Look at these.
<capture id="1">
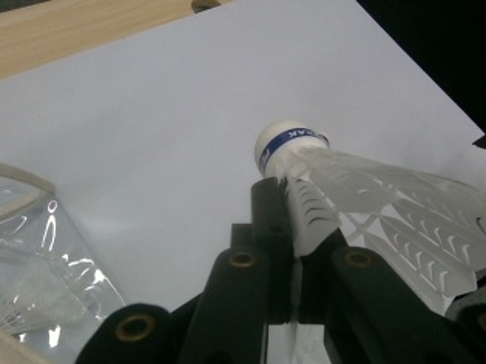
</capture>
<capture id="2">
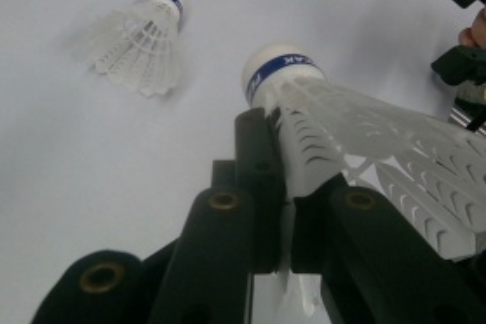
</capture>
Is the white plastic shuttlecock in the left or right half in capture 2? left
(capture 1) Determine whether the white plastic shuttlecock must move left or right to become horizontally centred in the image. right
